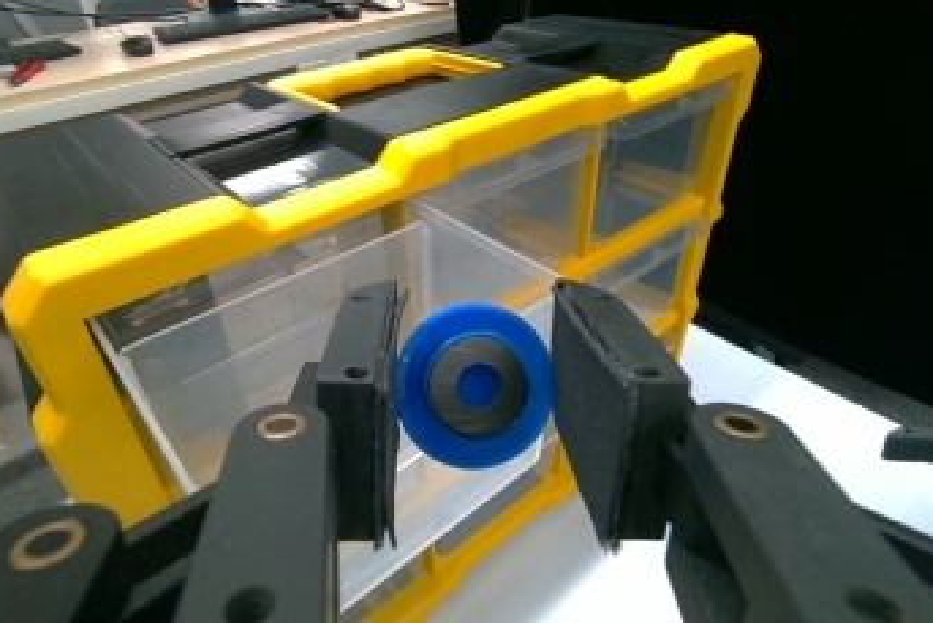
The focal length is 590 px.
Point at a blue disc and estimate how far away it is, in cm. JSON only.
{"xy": [466, 325], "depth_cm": 10.5}
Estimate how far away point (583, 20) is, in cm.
42.1
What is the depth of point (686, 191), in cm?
40.1
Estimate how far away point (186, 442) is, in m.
0.199
